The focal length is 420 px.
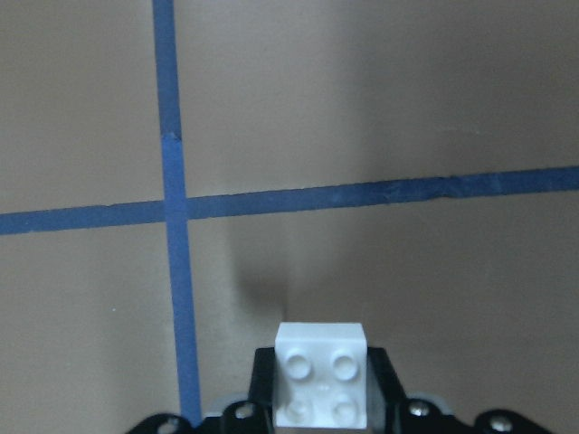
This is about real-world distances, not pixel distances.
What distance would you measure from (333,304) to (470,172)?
0.272 feet

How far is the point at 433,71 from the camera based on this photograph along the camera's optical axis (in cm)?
18.2

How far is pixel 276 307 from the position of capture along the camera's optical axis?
0.19 metres

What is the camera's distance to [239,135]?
0.19 meters

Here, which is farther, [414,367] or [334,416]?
[414,367]

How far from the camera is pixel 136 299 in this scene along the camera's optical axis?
7.59 inches

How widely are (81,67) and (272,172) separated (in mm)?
101

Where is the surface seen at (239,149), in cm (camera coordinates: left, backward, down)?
(2.4, -18.8, -3.1)

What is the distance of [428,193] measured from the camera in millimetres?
183

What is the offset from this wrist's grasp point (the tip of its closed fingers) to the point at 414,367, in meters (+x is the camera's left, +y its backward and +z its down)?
(-0.043, -0.028, 0.009)

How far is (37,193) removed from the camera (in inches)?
7.73

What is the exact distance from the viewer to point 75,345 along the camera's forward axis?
196 millimetres

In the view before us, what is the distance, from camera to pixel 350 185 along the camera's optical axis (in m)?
0.18

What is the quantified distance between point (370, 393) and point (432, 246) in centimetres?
7.0

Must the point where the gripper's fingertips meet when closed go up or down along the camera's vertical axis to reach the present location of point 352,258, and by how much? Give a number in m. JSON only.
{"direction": "up", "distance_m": 0.040}

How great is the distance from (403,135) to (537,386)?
125mm

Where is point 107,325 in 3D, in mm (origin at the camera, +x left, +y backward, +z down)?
(85, -194, 50)

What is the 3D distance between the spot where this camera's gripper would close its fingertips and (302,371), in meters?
0.01

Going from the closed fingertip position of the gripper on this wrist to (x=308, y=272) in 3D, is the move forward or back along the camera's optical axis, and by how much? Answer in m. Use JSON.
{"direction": "forward", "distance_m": 0.027}

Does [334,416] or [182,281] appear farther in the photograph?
[182,281]

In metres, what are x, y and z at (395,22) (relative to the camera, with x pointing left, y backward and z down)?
(-0.045, -0.183, -0.086)

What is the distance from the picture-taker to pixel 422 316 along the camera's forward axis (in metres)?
0.18

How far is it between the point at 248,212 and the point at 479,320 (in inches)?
4.41

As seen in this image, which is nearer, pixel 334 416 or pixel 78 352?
pixel 334 416

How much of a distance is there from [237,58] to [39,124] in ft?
0.32
